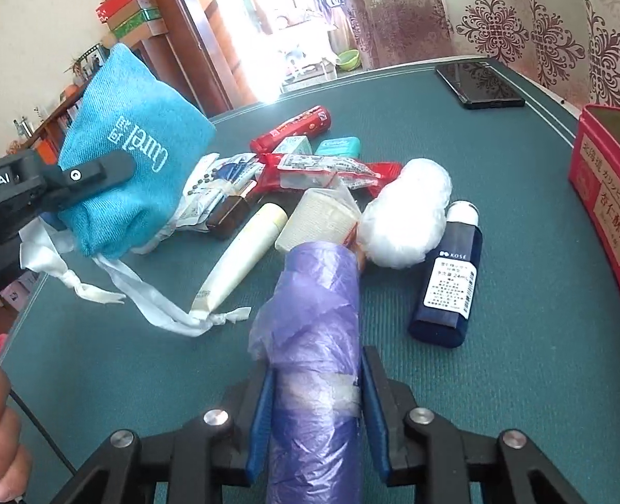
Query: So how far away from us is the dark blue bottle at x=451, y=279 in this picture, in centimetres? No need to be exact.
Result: about 14cm
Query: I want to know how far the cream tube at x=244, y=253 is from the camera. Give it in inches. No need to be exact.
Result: about 8in
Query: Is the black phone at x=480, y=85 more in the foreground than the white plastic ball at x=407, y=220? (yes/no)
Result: no
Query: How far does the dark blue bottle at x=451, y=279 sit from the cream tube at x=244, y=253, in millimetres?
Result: about 130mm
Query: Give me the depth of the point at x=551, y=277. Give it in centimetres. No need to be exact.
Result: about 14cm
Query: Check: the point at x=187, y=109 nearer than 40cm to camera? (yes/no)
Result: yes
